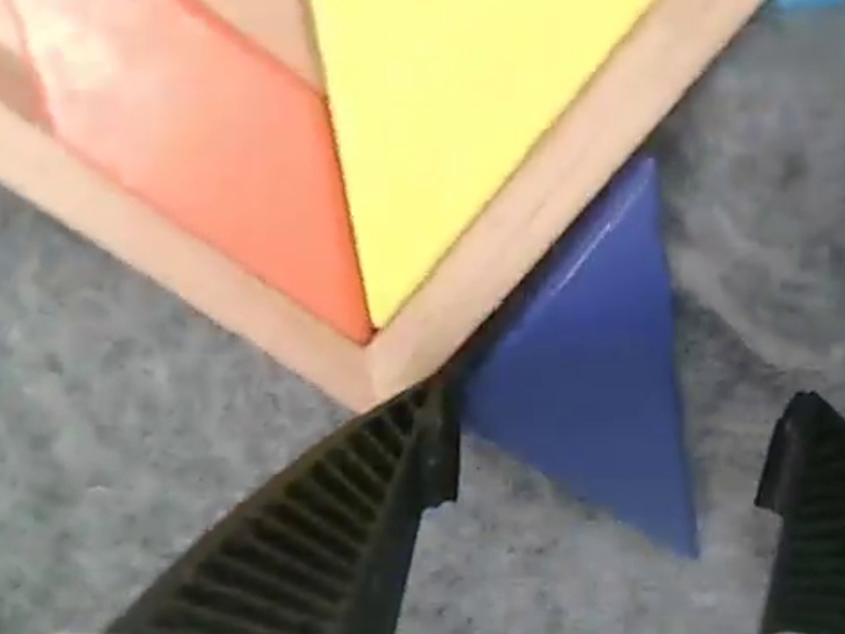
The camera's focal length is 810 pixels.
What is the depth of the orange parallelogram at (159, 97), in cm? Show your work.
Actual size ≈ 2.5 cm
Endpoints: (104, 172), (219, 18)
Size in the image = √((219 − 104)² + (172 − 18)²) = 192 px
Depth = focal length × actual size ÷ size in the image = 810 × 2.5 ÷ 192 = 10.5 cm
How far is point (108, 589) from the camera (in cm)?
14.2
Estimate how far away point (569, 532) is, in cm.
13.9
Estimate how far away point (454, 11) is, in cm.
9.9
